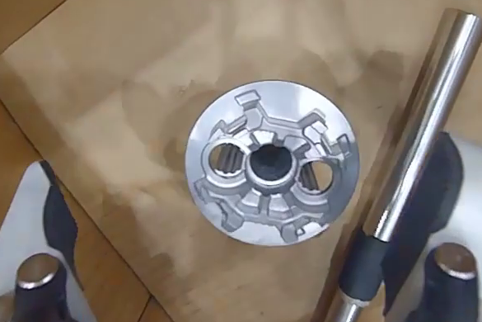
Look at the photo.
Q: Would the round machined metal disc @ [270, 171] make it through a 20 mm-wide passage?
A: no
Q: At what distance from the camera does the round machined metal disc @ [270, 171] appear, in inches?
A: Approximately 5.4 in.
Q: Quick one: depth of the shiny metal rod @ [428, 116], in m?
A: 0.175 m or so.
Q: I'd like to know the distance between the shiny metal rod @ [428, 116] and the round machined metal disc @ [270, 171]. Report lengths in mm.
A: Around 82 mm.
